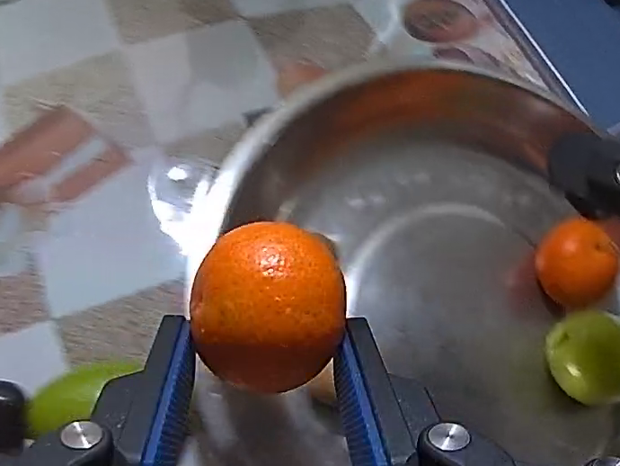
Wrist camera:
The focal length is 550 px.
Q1. I'm wondering whether the small orange at pixel (270, 292) is less wide than 60 millimetres.
A1. Yes

Q2. For the small orange at pixel (270, 292) and the green fruit at pixel (589, 349), which is farther from the camera?
A2. green fruit

